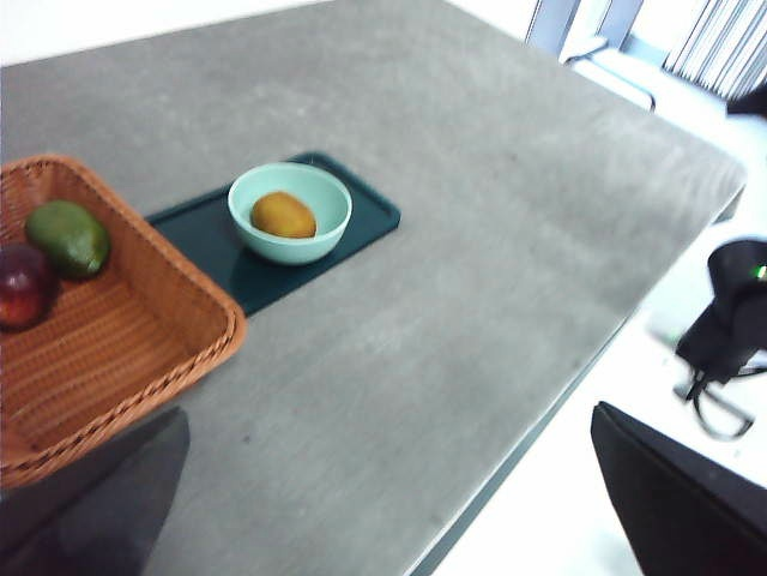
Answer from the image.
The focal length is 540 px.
If you cut the photo in half but wanted to keep the brown wicker basket located at (128, 335), which half would you keep, left or right?
left
After the wrist spins the camera 360 degrees about its viewing axis, where does the green fruit located at (62, 228) appear, left or right?
left
